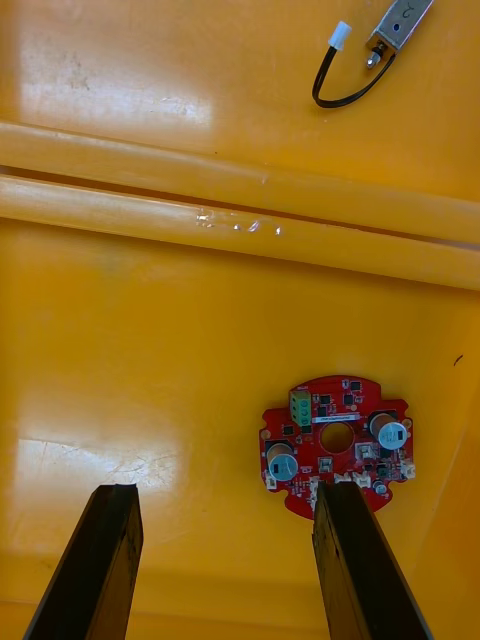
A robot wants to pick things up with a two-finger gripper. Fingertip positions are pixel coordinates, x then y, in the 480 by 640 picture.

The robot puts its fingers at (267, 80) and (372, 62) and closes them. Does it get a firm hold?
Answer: Yes

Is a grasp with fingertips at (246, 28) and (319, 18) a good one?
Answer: No

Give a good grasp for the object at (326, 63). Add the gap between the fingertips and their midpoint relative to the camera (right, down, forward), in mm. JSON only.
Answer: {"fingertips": [[285, 81], [356, 76]], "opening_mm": 33, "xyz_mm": [42, -107, 180]}

